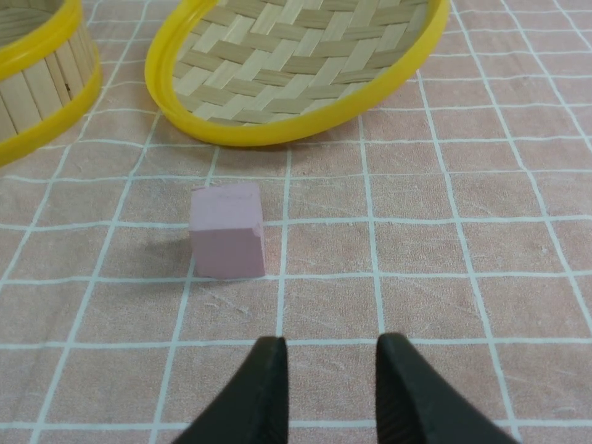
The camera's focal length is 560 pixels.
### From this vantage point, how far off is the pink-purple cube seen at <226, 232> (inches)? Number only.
10.3

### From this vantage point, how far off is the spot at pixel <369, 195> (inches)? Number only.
12.9

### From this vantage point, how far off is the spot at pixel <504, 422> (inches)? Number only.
8.7

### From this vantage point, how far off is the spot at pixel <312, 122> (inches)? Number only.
13.2

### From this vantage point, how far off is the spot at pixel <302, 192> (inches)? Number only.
13.1

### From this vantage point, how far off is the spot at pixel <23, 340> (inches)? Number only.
10.4

